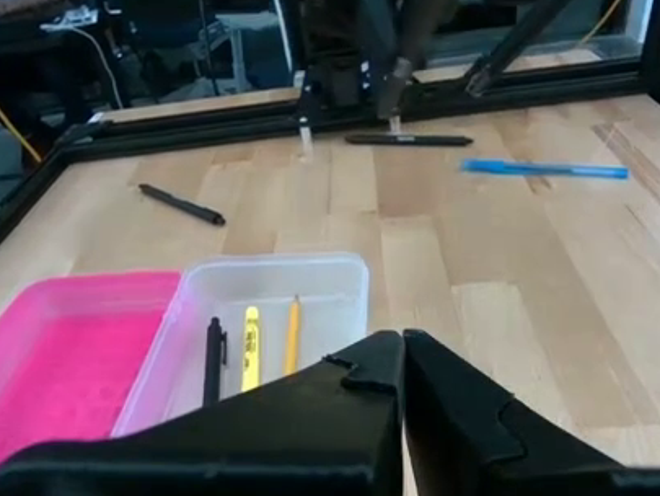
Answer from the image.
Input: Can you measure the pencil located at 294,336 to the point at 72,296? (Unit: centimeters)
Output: About 18.5 centimeters.
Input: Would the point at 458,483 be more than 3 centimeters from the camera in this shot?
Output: yes
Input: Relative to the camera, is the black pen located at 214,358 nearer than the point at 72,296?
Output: yes
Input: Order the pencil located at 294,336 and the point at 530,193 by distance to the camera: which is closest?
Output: Pretty sure it's the pencil located at 294,336.
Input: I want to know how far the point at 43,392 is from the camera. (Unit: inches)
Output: Depth: 14.0 inches.
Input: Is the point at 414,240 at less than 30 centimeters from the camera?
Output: no
